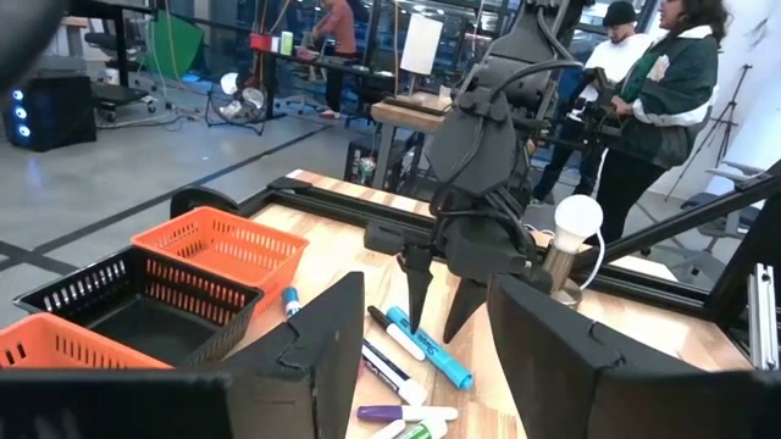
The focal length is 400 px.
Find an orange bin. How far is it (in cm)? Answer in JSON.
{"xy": [250, 254], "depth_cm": 49.0}
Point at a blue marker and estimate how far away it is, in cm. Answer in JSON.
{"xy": [437, 355], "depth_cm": 39.3}
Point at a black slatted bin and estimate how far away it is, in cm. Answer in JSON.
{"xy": [164, 306], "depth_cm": 39.8}
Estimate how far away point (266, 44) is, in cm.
384.9
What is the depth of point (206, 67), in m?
4.356
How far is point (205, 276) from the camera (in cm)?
38.1
